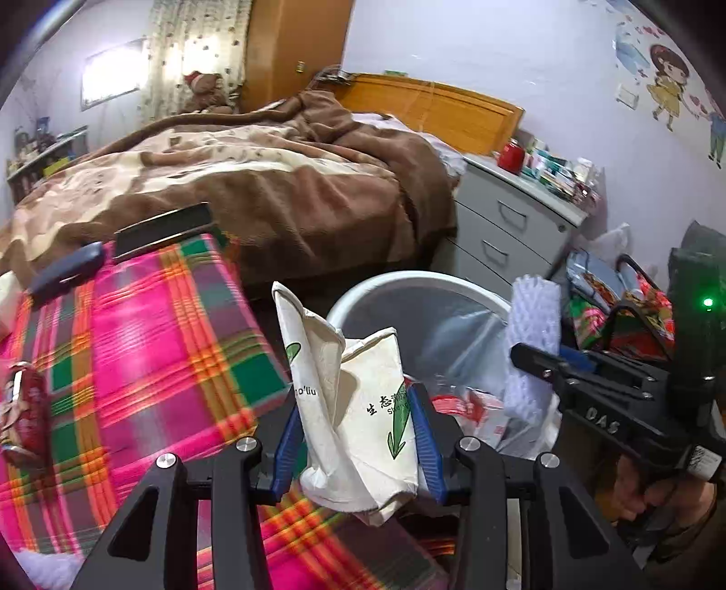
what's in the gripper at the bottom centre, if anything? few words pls a crumpled white paper cup
Please tell me whether point (374, 414) or point (182, 127) is farther from the camera. point (182, 127)
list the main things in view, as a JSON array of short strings ["crumpled paper cup", "trash bin with liner", "plaid tablecloth", "drink can", "bed with brown blanket", "wooden headboard", "grey drawer cabinet", "teddy bear", "curtain", "window", "wall stickers", "second gripper", "white foam netting", "hand"]
Order point (480, 363) and point (496, 456) by distance to the camera: which is closest? point (496, 456)
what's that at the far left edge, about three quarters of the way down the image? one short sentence It's a red drink can.
Compare the depth of the point near (359, 408) and the table near (136, 353); which is closer to the camera? point near (359, 408)
